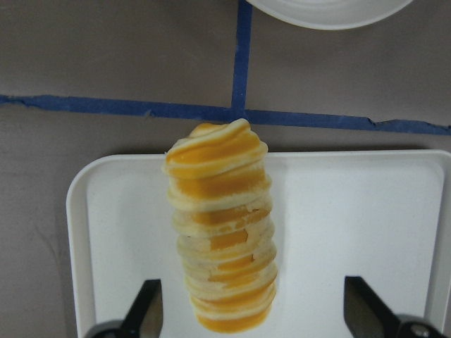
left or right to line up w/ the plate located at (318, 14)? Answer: Right.
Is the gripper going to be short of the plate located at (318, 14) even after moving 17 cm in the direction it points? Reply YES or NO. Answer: NO.
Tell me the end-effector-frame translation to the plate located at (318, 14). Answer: Right: 4.9 cm, up: 15.3 cm and forward: 7.4 cm.
